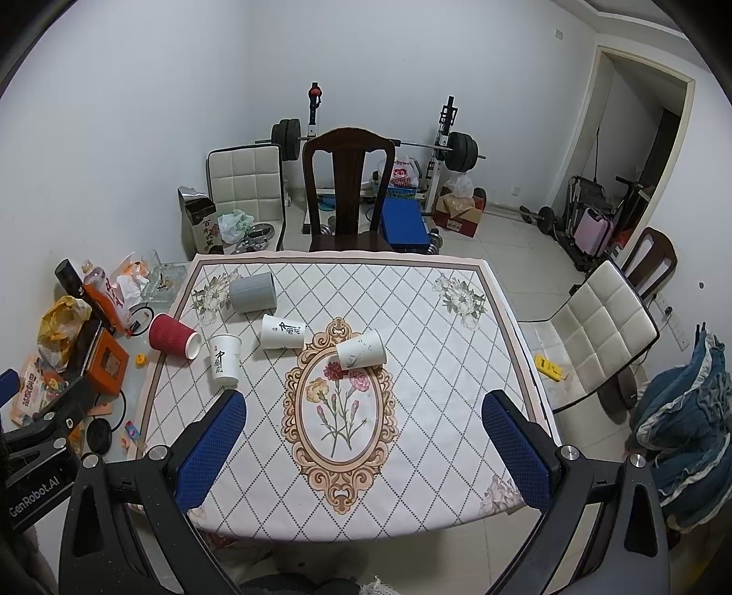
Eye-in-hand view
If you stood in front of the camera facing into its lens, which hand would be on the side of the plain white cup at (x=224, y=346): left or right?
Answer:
right
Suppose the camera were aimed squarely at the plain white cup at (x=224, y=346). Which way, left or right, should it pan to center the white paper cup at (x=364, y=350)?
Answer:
right
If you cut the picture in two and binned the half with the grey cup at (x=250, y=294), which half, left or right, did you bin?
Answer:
left
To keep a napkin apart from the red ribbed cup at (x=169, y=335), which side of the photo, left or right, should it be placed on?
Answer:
right
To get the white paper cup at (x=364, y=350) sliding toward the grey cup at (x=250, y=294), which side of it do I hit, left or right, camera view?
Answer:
right
